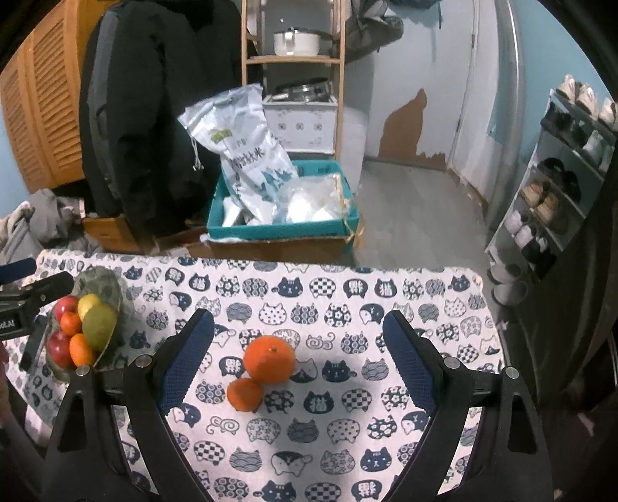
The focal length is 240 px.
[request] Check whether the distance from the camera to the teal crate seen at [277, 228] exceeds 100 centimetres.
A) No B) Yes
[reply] A
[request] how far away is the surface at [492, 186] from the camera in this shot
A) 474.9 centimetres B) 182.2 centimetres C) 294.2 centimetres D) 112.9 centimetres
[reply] D
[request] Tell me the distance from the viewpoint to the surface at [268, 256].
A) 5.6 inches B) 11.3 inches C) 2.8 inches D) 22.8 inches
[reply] D
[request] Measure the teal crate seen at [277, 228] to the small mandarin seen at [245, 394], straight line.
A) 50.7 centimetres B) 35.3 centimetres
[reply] B
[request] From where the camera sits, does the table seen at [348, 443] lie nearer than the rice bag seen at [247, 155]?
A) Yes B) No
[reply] A
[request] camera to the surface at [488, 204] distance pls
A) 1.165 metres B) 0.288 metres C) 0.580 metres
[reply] A
